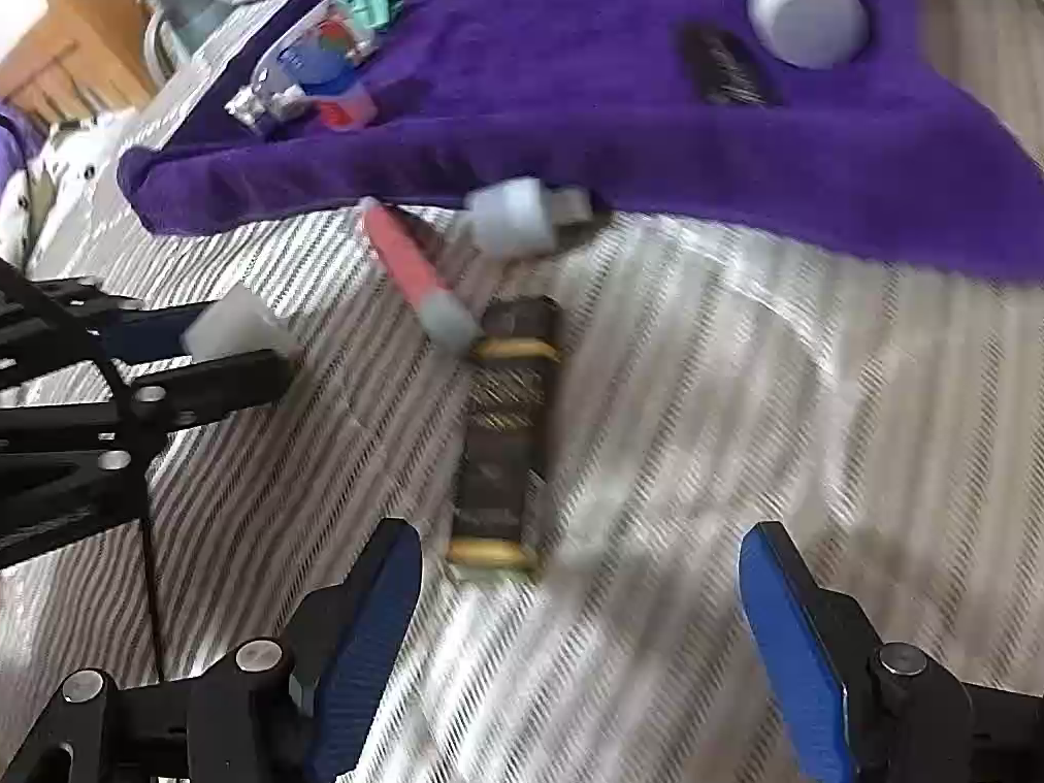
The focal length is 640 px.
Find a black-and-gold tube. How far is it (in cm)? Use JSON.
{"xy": [502, 436], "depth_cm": 15.6}
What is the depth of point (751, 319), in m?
0.162
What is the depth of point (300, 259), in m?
0.232
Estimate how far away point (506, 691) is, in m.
0.133
